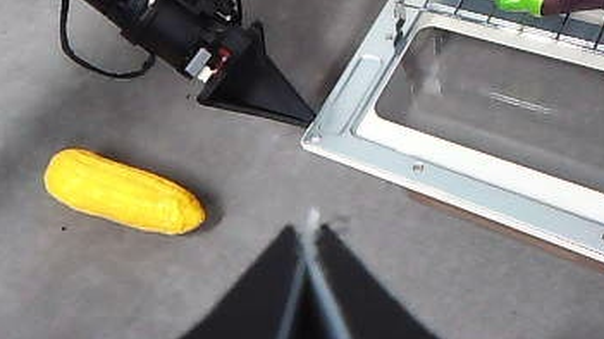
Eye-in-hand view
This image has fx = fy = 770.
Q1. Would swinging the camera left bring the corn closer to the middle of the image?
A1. Yes

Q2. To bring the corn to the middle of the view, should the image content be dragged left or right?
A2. Right

